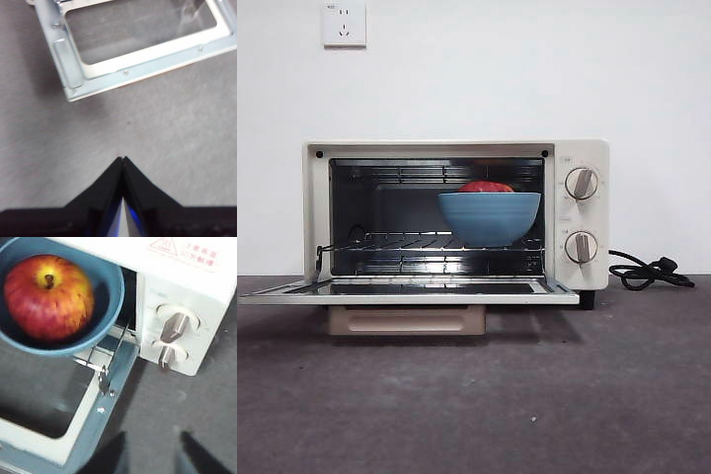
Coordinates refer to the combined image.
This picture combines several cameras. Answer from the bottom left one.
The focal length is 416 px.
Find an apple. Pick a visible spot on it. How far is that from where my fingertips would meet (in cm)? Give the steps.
Where the fingertips would meet: at (155, 441), depth ≈ 13.4 cm
Apple: at (49, 297), depth ≈ 33.2 cm
Forward = object depth - fingertip depth = 33.2 - 13.4 = 19.8 cm
Right of the fingertips ≈ -8.4 cm
Down from the fingertips ≈ -7.6 cm
Straight-line distance = √(forward² + right² + down²) = √(19.8² + (-8.4)² + (-7.6)²) = 22.8 cm
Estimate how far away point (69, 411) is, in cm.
45.7
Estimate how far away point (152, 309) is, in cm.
33.4
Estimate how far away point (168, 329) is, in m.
0.326
